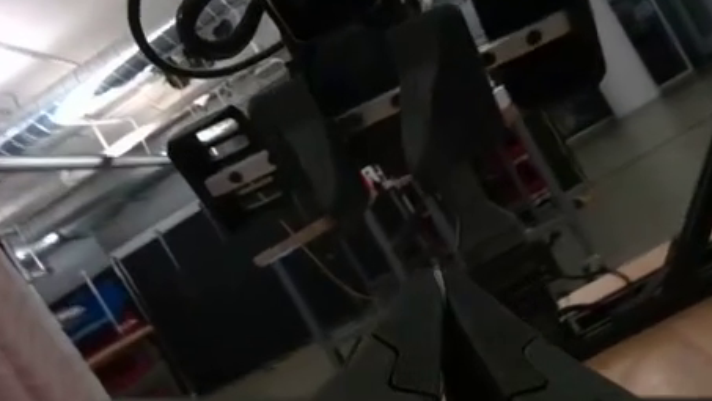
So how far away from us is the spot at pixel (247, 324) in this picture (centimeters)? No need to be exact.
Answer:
444 cm
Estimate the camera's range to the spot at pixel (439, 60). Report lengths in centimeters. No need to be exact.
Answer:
18 cm
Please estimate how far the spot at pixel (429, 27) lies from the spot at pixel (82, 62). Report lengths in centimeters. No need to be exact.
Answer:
437 cm
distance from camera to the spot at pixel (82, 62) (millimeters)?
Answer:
3927 mm
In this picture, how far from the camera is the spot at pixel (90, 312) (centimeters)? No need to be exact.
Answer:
436 cm
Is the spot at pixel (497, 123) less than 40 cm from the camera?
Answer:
Yes
